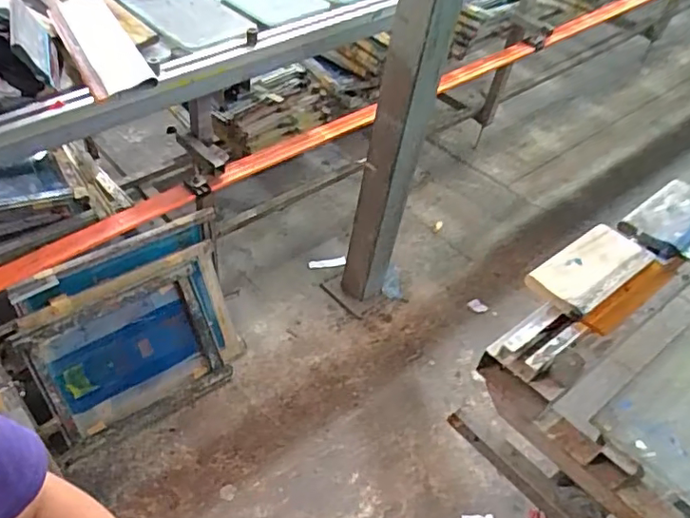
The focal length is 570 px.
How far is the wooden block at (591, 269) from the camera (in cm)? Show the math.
Endpoints: (559, 306), (639, 244)
True size ≈ 14.1 cm
Size in pixels = sqrt((639 - 559)^2 + (306 - 244)^2) = 101 px
Depth = focal length * true size / size in pixels = 570 * 14.1 / 101 = 79.6 cm
